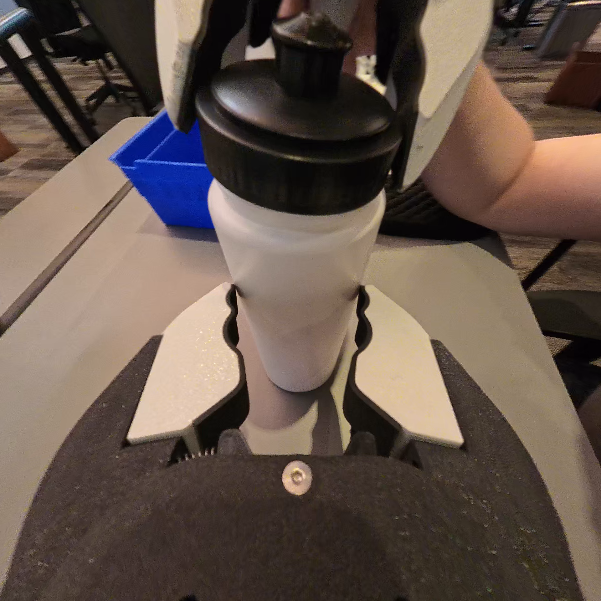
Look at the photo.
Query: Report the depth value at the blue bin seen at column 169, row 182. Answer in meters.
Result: Depth: 0.305 m.
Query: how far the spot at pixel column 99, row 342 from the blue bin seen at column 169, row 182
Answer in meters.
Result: Straight line: 0.200 m.
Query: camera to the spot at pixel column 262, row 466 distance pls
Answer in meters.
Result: Around 0.051 m.
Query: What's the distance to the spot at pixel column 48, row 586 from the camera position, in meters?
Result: Estimated at 0.039 m.
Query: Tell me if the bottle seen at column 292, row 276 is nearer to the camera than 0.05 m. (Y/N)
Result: N
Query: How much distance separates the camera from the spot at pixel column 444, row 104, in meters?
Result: 0.080 m.
